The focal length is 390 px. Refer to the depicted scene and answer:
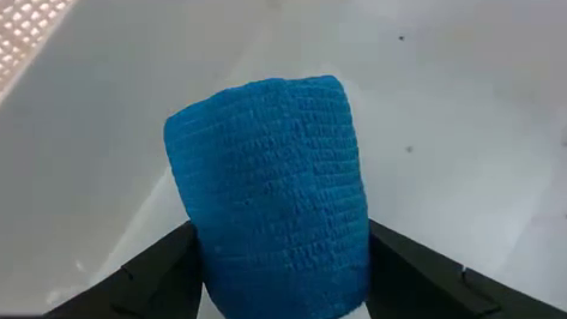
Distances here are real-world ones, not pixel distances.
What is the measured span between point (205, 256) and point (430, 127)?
10.7 centimetres

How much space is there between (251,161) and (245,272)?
2.5cm

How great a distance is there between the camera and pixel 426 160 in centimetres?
15.4

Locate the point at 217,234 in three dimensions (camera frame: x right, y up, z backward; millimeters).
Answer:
(-15, -17, -87)

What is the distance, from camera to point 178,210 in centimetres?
15.5

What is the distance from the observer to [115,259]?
0.151 metres

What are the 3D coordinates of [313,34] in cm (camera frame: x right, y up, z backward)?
(1.2, 5.4, -17.0)

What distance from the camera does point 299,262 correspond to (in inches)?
3.30

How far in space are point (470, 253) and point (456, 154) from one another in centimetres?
3.7

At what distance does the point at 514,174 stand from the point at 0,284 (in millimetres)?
210

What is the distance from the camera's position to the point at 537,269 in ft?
0.470

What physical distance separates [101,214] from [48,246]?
2.6 centimetres

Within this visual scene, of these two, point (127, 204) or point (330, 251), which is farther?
point (127, 204)

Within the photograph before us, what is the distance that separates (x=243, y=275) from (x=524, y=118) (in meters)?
0.130

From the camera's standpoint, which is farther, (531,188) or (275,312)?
(531,188)

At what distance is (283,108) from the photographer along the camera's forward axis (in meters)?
0.084

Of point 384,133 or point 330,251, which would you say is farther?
point 384,133

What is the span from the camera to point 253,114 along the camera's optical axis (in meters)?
0.083

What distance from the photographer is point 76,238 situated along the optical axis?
15.4 cm

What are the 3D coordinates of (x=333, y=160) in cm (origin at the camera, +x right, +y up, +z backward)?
(1.1, 0.0, -9.0)

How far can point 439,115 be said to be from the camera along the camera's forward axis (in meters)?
0.158
